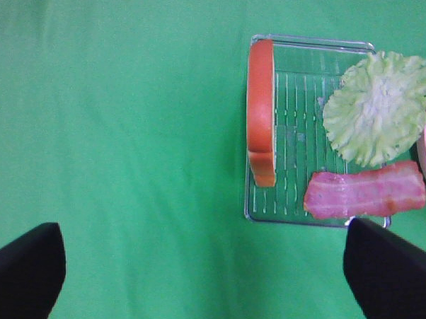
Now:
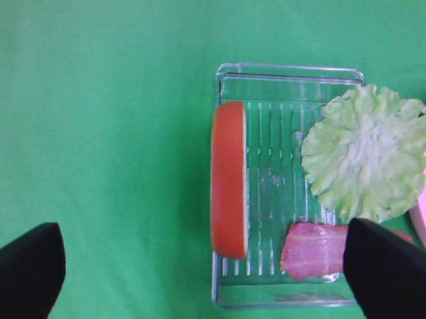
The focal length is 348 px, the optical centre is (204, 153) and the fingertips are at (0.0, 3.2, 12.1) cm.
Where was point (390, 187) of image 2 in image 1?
[398, 129]
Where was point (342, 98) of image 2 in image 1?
[356, 67]
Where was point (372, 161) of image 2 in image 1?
[383, 111]
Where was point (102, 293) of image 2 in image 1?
[152, 215]
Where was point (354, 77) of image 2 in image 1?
[366, 47]
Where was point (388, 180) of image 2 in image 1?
[396, 123]
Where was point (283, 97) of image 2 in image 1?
[306, 70]
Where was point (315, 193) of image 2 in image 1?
[335, 148]
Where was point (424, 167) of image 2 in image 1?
out of view
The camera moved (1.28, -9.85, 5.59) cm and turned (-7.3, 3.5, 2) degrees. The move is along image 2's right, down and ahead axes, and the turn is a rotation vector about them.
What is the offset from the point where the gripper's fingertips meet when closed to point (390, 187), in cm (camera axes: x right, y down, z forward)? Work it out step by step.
In image 1: (398, 129)
Lens distortion: small
Corrected for the turn = (398, 129) rotated by (7.3, -3.5, -2) degrees = (372, 79)
Parallax in y = 79 - 187 = -108 px
Pixels from centre = 79 - 153 = -74 px
Depth = (focal length * move down - pixels from centre * move ahead) / parallax = (348 * (-9.85) - (-74) * 5.59) / (-108) = (-3427.8 - (-413.66)) / (-108) = -3014.14 / (-108) = 27.9 cm
Right of the camera ~ 14.7 cm
Down from the camera ~ 2.7 cm
Offset = (right, down, depth) - fingertips = (14.7, 2.7, 27.9) - (0.0, 3.2, 12.1) = (14.7, -0.5, 15.8) cm
Is that point where the fingertips would close? no
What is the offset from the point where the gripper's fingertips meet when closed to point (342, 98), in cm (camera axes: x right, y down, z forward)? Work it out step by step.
In image 1: (356, 67)
Lens distortion: small
Corrected for the turn = (356, 67) rotated by (7.3, -3.5, -2) degrees = (333, 16)
Parallax in y = 16 - 98 = -82 px
Pixels from centre = 16 - 153 = -137 px
Depth = (focal length * move down - pixels from centre * move ahead) / parallax = (348 * (-9.85) - (-137) * 5.59) / (-82) = (-3427.8 - (-765.83)) / (-82) = -2661.97 / (-82) = 32.5 cm
Right of the camera ~ 12.7 cm
Down from the camera ~ -5.1 cm
Offset = (right, down, depth) - fingertips = (12.7, -5.1, 32.5) - (0.0, 3.2, 12.1) = (12.7, -8.3, 20.4) cm
Is that point where the fingertips would close? no
